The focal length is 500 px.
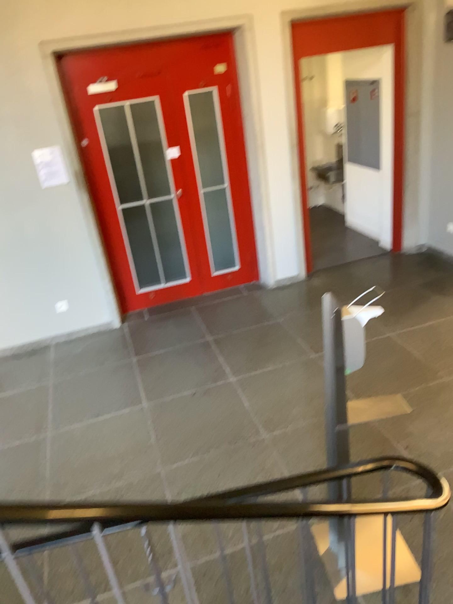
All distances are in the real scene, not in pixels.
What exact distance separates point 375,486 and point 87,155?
340 centimetres

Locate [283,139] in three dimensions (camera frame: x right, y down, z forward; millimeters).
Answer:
(532, -1440, 4633)

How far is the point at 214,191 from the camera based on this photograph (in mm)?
4898

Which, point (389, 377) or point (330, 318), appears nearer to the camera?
point (330, 318)

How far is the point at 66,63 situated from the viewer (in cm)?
409

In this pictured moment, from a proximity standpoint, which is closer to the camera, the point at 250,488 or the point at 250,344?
the point at 250,488

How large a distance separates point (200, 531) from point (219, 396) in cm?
123

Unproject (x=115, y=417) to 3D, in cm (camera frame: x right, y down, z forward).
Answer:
(-77, 86, 354)

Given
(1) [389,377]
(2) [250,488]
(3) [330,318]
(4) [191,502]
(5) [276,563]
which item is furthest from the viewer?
(1) [389,377]

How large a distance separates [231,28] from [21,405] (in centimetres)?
351

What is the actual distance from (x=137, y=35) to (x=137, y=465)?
323 centimetres

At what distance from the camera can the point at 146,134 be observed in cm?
447

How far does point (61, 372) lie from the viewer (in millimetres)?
4207

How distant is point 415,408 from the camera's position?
10.4 ft

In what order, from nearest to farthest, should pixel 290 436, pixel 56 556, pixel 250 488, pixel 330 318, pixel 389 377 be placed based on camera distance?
pixel 250 488 < pixel 330 318 < pixel 56 556 < pixel 290 436 < pixel 389 377

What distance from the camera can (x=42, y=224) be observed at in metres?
4.33

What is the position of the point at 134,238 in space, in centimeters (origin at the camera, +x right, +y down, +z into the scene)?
(-88, -55, 485)

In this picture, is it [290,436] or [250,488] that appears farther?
[290,436]

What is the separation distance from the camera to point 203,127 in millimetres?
4629

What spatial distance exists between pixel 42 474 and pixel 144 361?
1.29 m

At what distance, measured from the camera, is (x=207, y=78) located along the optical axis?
446 cm

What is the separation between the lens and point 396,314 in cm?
435

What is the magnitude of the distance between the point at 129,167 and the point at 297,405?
8.61 ft
